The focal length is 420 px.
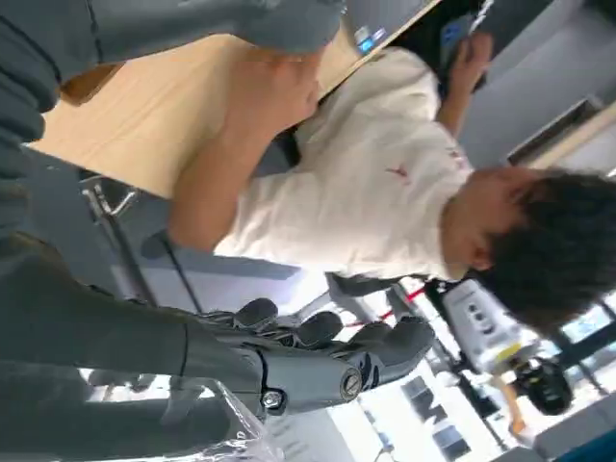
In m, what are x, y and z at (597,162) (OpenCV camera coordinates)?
(1.666, -0.397, 2.373)

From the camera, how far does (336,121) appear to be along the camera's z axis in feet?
2.658

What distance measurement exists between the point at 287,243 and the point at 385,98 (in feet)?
1.208

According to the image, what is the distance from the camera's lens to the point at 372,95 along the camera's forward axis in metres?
0.830

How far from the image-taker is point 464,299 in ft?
5.652

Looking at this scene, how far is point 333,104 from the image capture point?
2.689 ft

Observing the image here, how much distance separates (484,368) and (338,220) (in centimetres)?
126.6

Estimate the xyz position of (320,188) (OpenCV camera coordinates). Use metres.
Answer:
(0.023, -0.075, 0.736)

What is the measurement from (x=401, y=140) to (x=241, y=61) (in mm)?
396

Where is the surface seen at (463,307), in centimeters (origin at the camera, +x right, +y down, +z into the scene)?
(64.3, 31.7, 171.4)

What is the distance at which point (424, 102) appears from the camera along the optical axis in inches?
34.33

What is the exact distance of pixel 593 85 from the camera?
85.53 inches

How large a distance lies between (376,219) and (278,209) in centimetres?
18.0

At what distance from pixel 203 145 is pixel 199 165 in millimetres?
30

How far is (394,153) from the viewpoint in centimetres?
78.5

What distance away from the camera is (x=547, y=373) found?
1.709m

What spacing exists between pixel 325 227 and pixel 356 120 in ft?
0.758

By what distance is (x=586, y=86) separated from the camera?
2.182 metres
